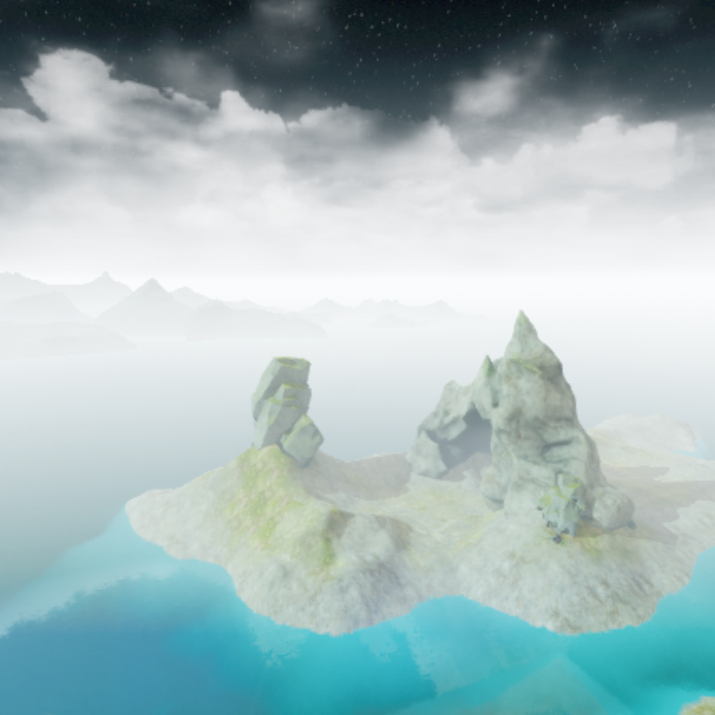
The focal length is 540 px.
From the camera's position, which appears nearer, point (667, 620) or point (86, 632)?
point (667, 620)

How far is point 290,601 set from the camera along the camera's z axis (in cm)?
6309

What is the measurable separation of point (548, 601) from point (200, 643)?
41.3 metres

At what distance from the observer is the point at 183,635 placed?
65.4m

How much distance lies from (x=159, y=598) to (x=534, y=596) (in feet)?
158

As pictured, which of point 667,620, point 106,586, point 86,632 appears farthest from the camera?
point 106,586

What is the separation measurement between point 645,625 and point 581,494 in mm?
16697

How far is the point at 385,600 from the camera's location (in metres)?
64.0

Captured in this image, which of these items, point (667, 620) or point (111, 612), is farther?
point (111, 612)

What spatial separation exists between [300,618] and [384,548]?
14.3m

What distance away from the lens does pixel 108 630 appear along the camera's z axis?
2716 inches

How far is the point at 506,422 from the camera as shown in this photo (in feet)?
259

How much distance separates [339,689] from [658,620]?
124 ft

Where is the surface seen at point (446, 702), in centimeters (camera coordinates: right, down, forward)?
(916, 3584, 5517)

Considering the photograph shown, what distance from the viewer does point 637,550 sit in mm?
70920

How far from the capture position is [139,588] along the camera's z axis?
73.5 m

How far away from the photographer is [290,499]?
257 feet

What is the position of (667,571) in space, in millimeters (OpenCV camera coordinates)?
(40514, 28480, 69776)

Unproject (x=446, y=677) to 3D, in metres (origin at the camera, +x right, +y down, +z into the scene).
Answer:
(9.51, 34.54, 57.28)

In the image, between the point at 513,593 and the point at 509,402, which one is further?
the point at 509,402

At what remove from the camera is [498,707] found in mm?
54372

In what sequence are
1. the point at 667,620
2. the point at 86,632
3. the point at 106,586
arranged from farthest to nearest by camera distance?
1. the point at 106,586
2. the point at 86,632
3. the point at 667,620

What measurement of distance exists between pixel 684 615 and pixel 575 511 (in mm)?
16029
